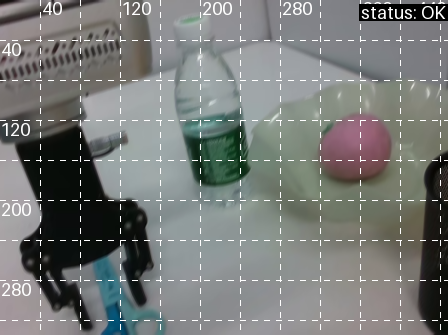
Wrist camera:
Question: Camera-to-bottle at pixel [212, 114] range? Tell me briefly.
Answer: Somewhere near 406mm.

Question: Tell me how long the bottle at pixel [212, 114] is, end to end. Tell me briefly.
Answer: Approximately 178mm.

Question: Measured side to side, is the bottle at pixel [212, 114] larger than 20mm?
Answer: Yes

